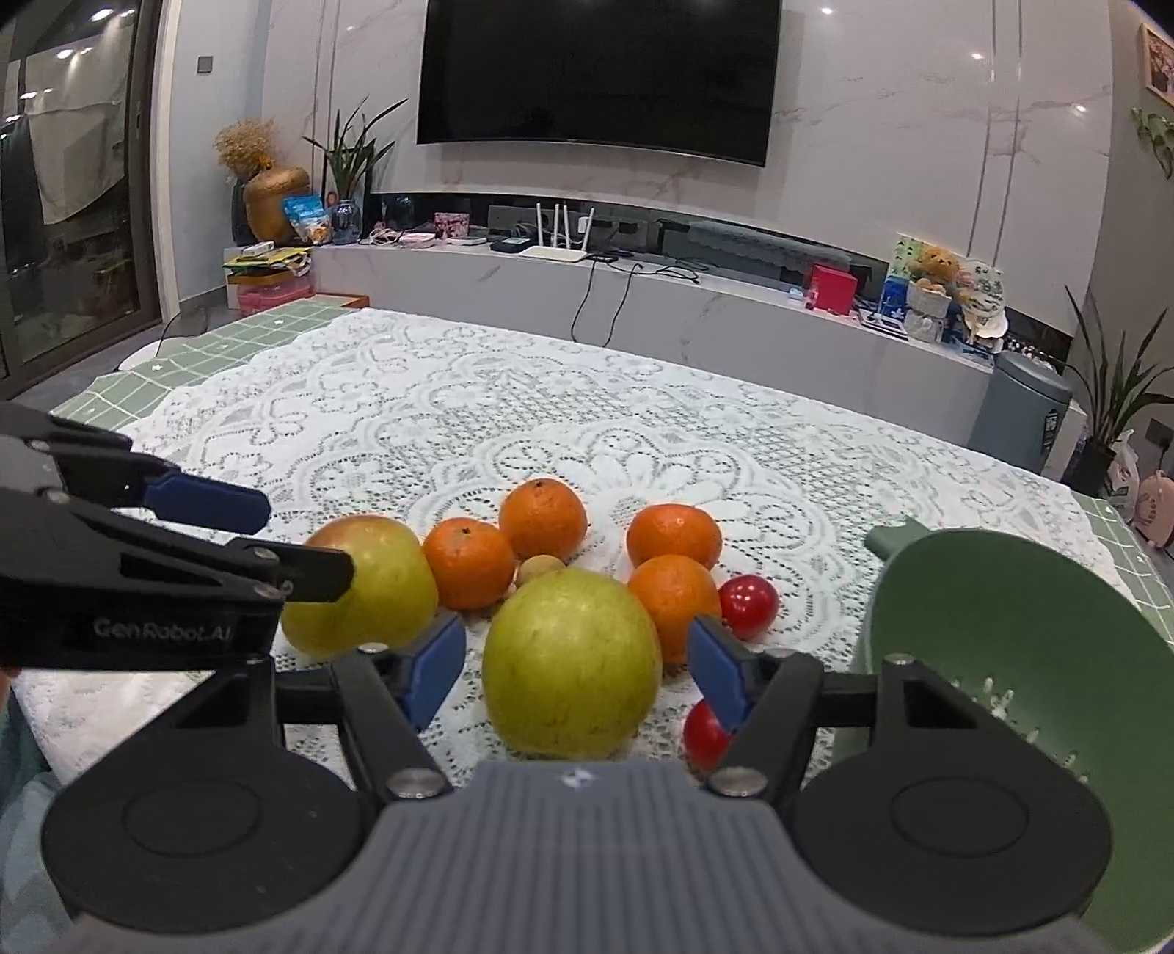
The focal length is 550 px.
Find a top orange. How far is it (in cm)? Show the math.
Position in the image: (662, 528)
Edge pixels: (626, 533), (721, 537)
Apparent span = √((721 − 626)² + (537 − 533)²) = 95 px
Real span ≈ 4.7 cm
Depth = focal length × real span / apparent span = 550 × 4.7 / 95 = 27.2 cm
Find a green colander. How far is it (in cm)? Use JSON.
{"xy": [1012, 621], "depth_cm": 19.7}
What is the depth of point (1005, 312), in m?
1.34
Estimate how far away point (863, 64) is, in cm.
112.3
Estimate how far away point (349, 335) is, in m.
0.58
